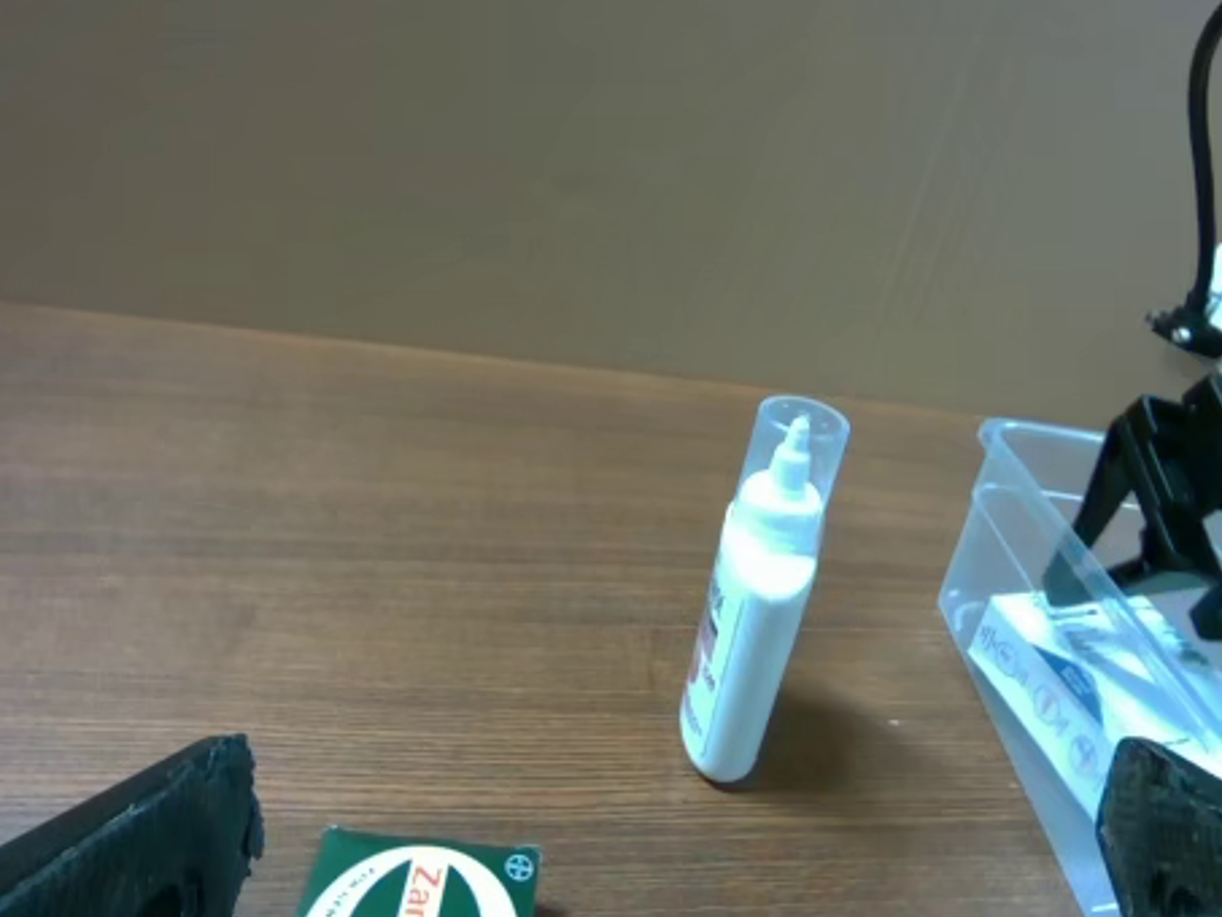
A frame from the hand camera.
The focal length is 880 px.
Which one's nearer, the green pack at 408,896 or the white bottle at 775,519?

The closer one is the green pack.

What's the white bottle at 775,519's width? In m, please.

It measures about 0.030 m.

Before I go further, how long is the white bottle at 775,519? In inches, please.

That's around 5.5 in.

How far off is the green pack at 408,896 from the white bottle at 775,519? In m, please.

I get 0.147 m.

